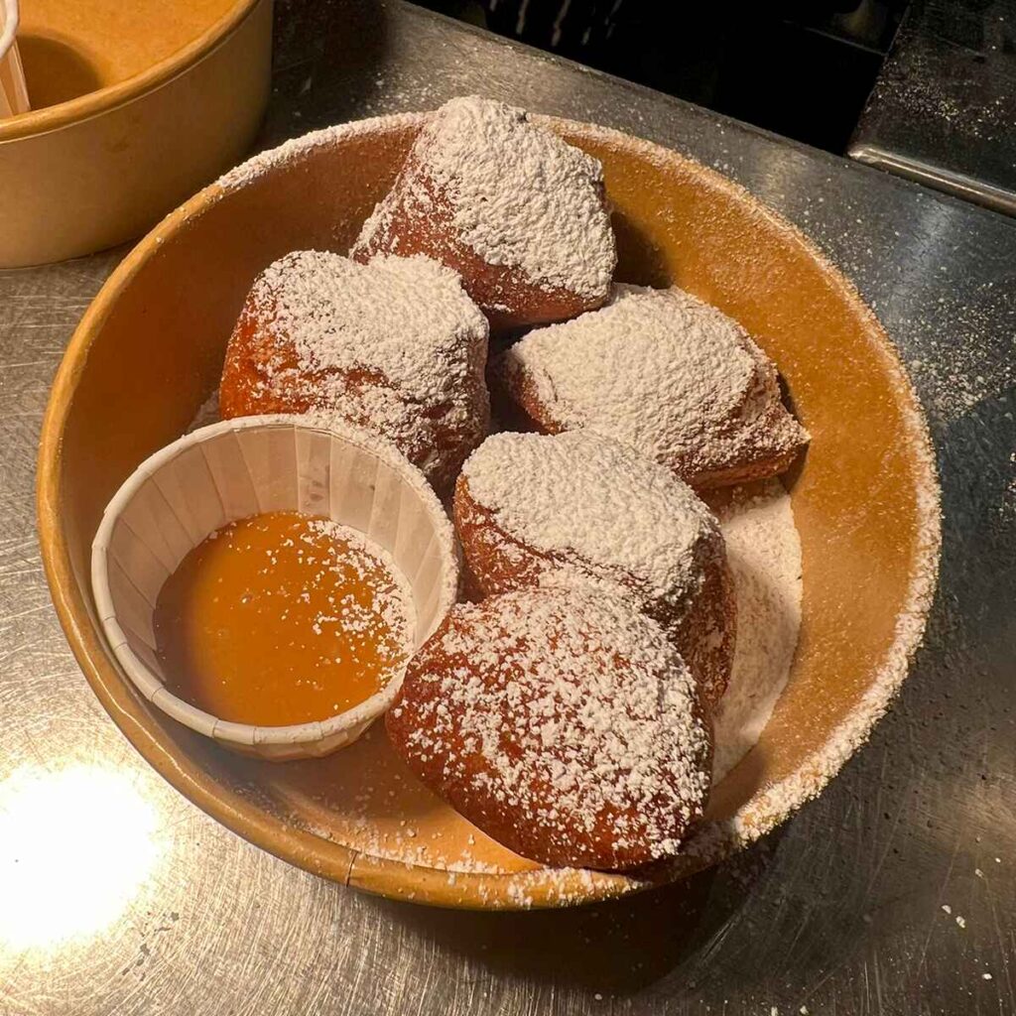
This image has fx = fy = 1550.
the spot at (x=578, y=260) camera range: 309mm
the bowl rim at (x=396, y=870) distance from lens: 248mm
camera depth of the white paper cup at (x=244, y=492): 301mm
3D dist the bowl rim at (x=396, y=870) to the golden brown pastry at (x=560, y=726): 35mm
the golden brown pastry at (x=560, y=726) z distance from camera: 251mm
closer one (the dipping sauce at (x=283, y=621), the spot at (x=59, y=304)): the dipping sauce at (x=283, y=621)
